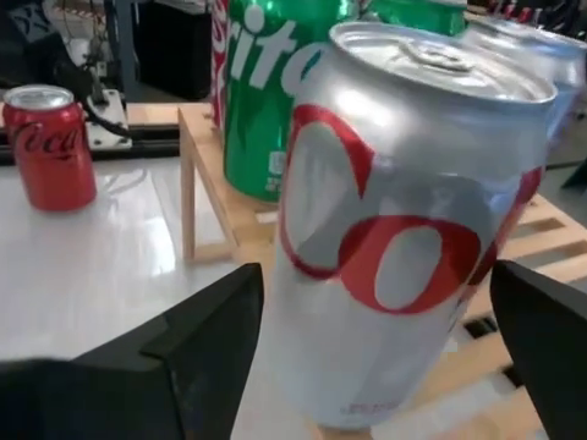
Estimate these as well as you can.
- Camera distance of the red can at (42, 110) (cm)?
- 36.6 centimetres.
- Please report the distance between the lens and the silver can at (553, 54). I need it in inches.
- 6.2 inches.
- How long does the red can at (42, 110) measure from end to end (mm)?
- 127 millimetres.
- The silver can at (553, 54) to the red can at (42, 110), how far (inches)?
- 16.4 inches.
